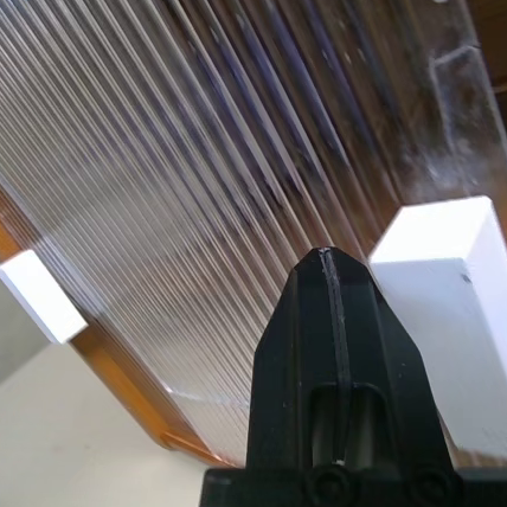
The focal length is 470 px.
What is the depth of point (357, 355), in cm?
7.3
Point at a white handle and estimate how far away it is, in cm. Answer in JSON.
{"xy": [466, 309], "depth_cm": 8.8}
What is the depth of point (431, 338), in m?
0.096
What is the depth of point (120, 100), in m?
0.153
